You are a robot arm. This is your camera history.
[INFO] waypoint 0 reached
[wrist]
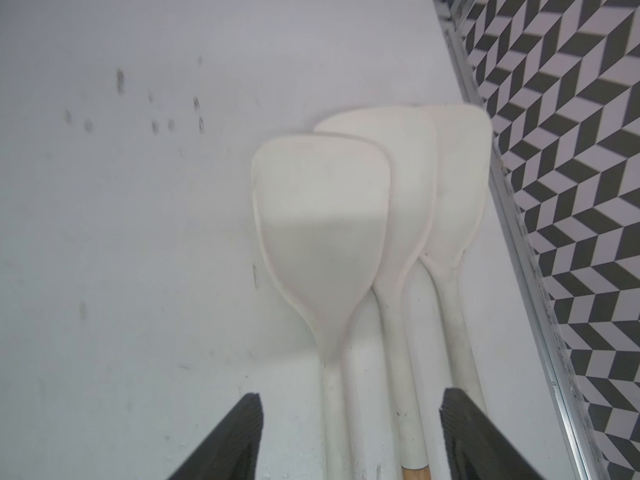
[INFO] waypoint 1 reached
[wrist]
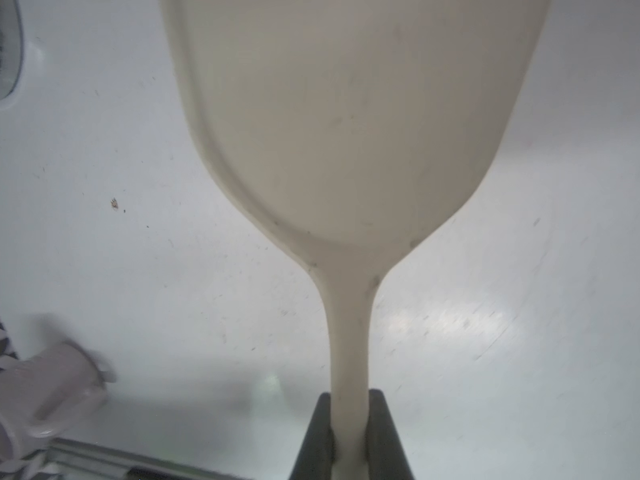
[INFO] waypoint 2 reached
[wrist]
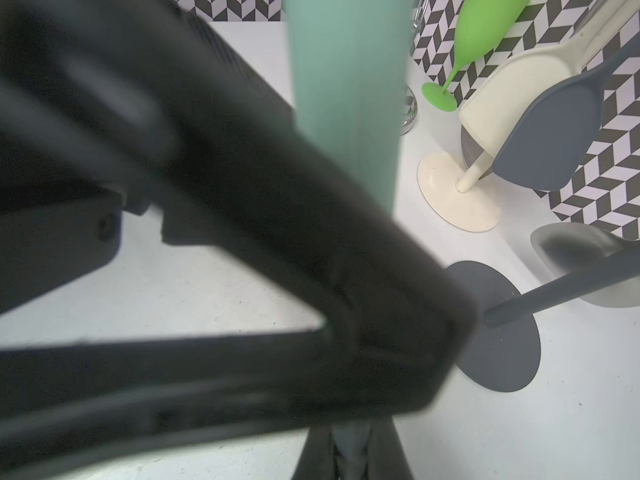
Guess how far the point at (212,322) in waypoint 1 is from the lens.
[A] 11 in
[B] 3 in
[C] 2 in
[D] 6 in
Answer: A
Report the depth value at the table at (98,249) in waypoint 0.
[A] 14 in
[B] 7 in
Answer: B
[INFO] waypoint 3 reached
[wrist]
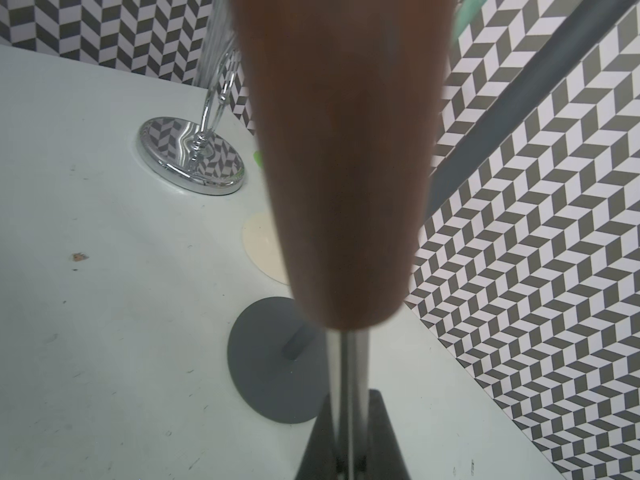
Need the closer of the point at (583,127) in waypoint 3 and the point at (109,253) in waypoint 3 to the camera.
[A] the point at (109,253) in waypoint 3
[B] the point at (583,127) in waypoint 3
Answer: A
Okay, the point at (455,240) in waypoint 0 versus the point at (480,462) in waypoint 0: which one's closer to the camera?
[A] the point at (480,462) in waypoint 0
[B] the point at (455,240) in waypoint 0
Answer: A
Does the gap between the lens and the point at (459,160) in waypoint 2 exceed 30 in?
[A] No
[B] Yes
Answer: A
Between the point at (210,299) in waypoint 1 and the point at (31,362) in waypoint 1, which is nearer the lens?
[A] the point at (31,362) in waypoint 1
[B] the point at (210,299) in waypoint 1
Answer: B
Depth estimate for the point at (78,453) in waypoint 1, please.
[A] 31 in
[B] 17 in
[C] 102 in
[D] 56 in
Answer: B
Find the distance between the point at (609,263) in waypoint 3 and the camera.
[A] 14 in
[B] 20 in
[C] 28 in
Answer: A
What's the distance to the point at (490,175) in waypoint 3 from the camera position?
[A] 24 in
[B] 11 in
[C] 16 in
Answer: C
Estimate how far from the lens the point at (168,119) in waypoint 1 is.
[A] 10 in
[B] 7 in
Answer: A
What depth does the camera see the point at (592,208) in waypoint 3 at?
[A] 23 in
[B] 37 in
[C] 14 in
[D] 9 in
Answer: C
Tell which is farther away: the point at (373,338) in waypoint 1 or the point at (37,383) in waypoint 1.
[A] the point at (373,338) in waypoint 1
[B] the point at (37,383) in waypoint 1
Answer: B
